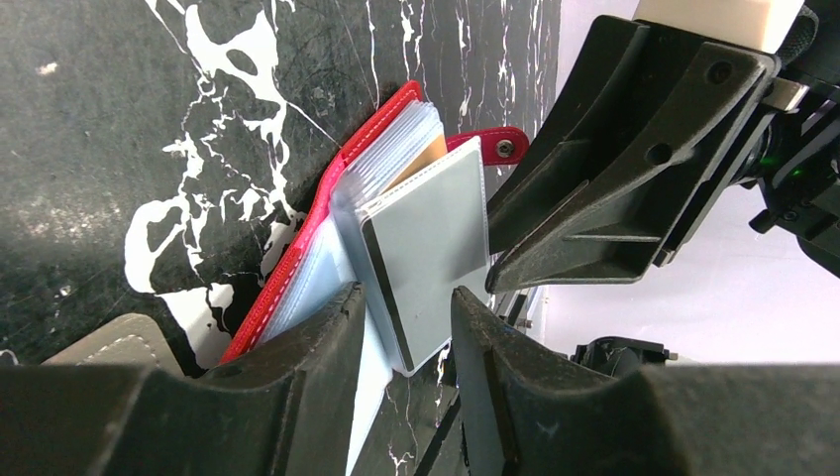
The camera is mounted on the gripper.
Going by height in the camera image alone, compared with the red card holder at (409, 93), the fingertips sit lower.
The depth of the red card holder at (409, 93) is 17.8 centimeters.
